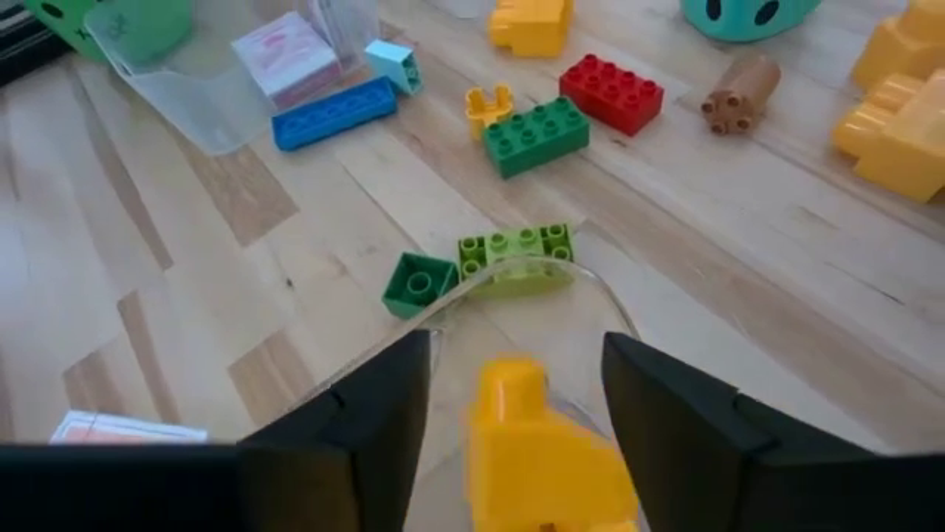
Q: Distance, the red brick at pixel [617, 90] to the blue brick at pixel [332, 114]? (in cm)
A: 21.0 cm.
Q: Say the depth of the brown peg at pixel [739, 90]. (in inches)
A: 11.2 in.
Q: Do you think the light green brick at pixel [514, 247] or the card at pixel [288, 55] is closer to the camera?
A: The light green brick.
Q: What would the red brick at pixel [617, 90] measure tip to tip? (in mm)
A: 68 mm.
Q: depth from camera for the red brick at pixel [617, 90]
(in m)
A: 0.313 m.
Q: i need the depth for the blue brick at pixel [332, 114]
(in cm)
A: 36.8 cm.
